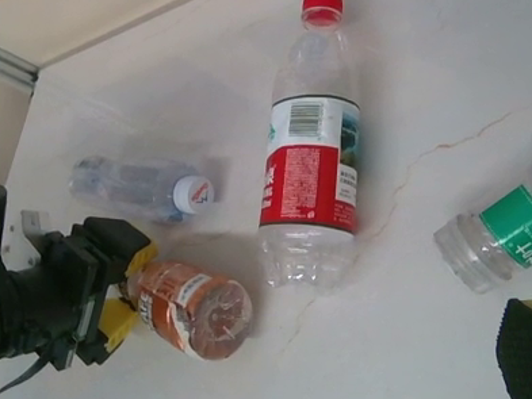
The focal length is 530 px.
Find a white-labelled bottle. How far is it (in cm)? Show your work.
Position in the image: (307, 230)
Edges: (270, 137), (358, 140)
Size in pixels = √((358 - 270)² + (140 - 137)²) = 88 px
Physical size ≈ 6.0 cm
Depth = focal length · physical size / size in pixels = 530 · 6.0 / 88 = 36.1 cm
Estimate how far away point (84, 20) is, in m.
0.753
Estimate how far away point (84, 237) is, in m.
0.423
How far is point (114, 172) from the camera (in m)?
0.506
